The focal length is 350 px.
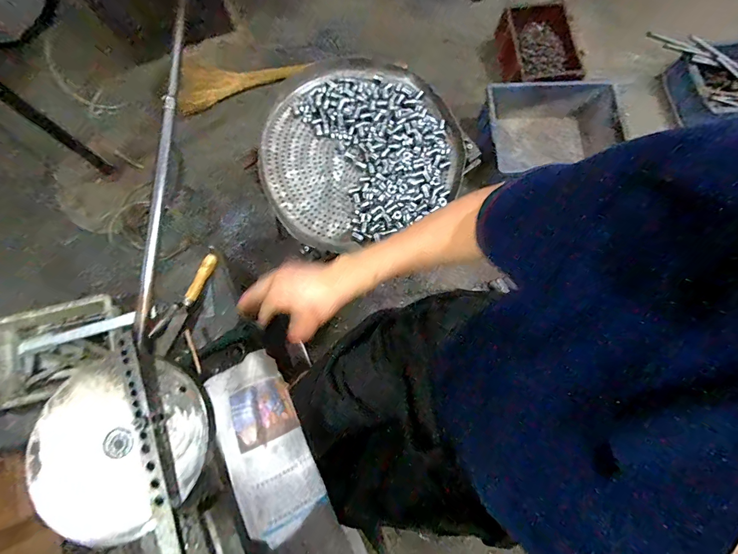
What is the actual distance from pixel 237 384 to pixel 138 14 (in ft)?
5.32

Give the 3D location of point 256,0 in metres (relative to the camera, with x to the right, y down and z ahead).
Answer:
(-0.472, -1.163, 1.473)

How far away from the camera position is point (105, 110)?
54.74 inches

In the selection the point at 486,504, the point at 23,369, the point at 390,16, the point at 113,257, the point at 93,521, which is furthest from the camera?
the point at 390,16

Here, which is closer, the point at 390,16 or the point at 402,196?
the point at 402,196

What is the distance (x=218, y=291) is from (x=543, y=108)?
1.41 metres

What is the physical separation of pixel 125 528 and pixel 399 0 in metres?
2.04

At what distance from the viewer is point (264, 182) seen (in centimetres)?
64.5

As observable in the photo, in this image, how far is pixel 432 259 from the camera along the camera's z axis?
407 millimetres

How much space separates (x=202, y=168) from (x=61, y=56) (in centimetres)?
58.5

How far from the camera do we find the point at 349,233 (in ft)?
2.12

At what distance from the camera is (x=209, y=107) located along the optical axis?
1.44 meters

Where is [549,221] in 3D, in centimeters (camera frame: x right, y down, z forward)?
(16.2, -5.0, 31.4)

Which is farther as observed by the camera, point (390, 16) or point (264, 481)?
point (390, 16)

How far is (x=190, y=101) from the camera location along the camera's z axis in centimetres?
138.3

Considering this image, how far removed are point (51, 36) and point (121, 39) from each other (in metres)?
0.22

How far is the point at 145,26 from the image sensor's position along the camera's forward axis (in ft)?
4.60

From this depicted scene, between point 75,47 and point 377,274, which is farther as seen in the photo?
point 75,47

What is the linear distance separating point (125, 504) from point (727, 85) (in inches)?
89.94

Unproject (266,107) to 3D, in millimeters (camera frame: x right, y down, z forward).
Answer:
(-454, -749, 1551)

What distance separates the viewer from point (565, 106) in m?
1.36

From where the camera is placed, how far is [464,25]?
1.71m

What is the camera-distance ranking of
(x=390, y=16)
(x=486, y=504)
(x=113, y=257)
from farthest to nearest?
1. (x=390, y=16)
2. (x=113, y=257)
3. (x=486, y=504)
